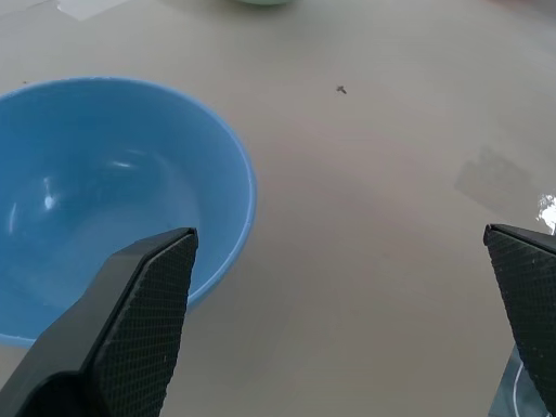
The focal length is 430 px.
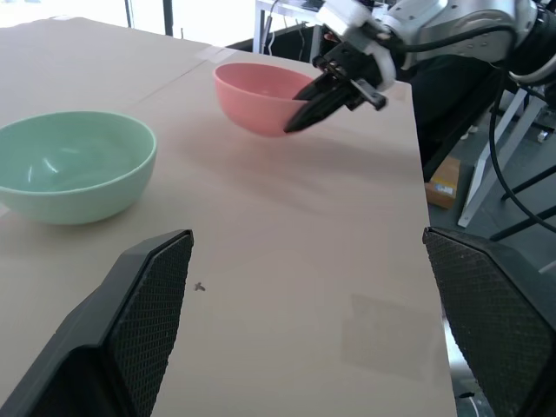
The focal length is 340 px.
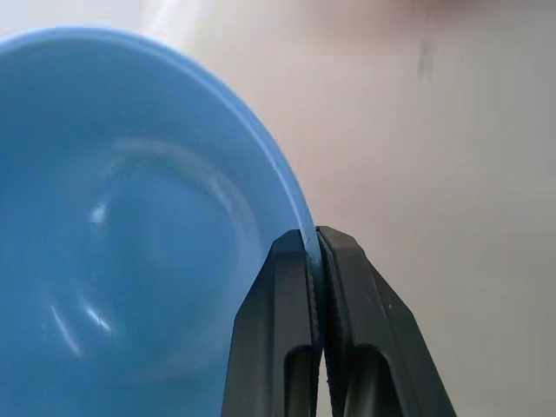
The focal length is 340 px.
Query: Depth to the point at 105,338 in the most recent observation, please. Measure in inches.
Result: 5.4 in
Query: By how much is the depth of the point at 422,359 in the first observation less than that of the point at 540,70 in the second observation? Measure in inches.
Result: 5.3 in
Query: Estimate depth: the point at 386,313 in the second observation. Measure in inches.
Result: 9.8 in
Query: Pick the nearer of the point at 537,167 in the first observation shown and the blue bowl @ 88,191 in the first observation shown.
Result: the blue bowl @ 88,191 in the first observation shown
